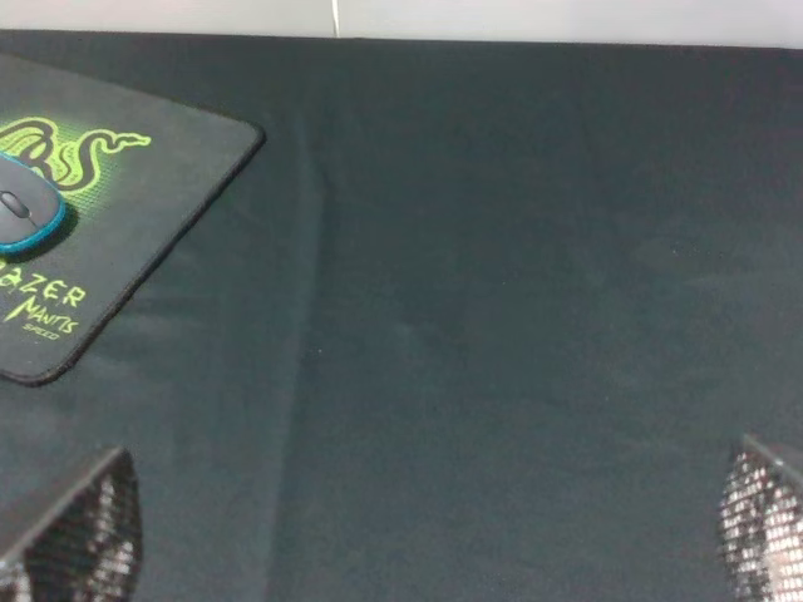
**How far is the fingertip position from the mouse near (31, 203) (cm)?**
About 43.9 cm.

